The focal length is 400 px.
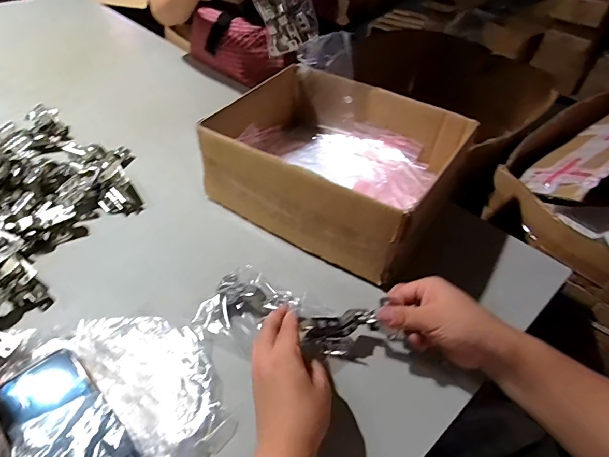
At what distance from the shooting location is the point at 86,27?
1110 mm

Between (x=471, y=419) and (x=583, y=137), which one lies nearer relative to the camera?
(x=471, y=419)

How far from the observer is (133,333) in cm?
43.4

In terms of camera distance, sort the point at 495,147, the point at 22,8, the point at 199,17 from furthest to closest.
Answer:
the point at 22,8
the point at 199,17
the point at 495,147

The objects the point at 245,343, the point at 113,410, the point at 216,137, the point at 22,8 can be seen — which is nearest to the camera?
the point at 113,410

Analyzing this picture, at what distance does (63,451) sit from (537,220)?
2.150ft

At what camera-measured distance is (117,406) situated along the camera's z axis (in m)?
0.382

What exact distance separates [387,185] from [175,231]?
318mm

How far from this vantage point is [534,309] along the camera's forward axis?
1.865 ft

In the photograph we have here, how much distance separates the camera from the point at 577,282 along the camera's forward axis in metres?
0.597

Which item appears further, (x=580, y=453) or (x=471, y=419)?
(x=471, y=419)

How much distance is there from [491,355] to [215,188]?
0.409 metres

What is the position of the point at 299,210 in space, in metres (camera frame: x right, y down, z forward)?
(-0.008, -0.023, 0.514)

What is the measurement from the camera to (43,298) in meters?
0.468

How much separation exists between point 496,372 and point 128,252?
459 millimetres

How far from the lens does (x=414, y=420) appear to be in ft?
1.369

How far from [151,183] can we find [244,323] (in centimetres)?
30.8

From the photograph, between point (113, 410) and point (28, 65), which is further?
point (28, 65)

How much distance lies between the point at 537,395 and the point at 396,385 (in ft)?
0.414

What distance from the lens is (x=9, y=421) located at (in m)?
0.358

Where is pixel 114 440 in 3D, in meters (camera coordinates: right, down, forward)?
(-0.174, 0.193, 0.355)

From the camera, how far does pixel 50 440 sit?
0.351m

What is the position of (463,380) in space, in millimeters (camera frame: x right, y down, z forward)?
(166, 160, 440)
